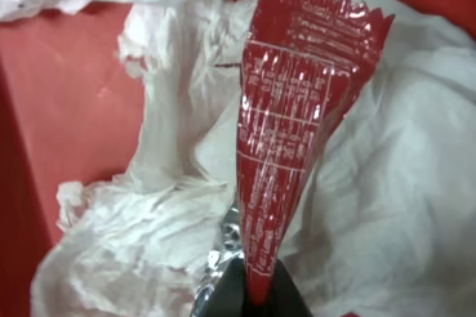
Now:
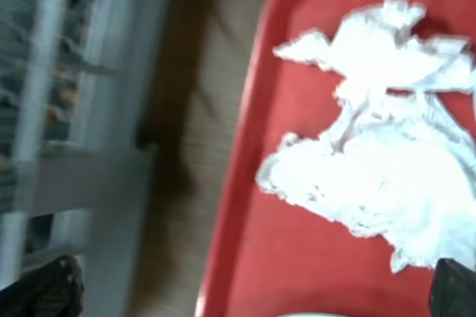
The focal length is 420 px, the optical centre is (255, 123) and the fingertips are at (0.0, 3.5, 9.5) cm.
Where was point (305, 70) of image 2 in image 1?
[38, 28]
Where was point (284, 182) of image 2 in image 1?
[108, 291]
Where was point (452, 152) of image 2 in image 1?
[430, 77]
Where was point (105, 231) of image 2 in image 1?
out of view
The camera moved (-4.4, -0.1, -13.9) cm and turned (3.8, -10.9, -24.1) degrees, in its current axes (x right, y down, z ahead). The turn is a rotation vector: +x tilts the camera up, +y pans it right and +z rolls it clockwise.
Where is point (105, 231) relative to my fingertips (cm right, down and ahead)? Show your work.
Match in image 1: out of view, so can't triangulate
Depth by eye ≈ 27.8 cm
Right of the camera = (x - centre x) · depth / focal length = (105 - 255) · 27.8 / 420 = -9.9 cm
Down from the camera = (y - centre y) · depth / focal length = (231 - 123) · 27.8 / 420 = 7.1 cm
Offset = (right, down, depth) - fingertips = (-9.9, 7.1, 27.8) - (0.0, 3.5, 9.5) = (-9.9, 3.6, 18.3) cm
Would the fingertips close on that exact spot? no
